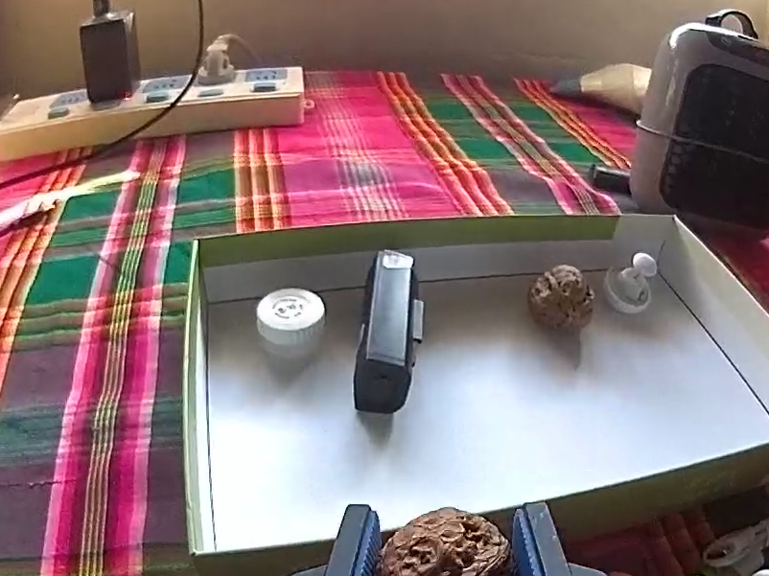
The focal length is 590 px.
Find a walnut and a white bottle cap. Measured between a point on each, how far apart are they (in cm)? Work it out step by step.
Walnut: at (441, 573), depth ≈ 10.2 cm
White bottle cap: at (291, 313), depth ≈ 22.1 cm
Difference across the image ≈ 8.2 cm
Depth difference = 22.1 − 10.2 = 11.9 cm
Total distance = √(difference across the image² + depth difference²) = √(8.2² + 11.9²) = 14.5 cm
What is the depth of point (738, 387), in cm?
25.2
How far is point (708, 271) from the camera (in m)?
0.27
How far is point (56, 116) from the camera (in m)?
0.34
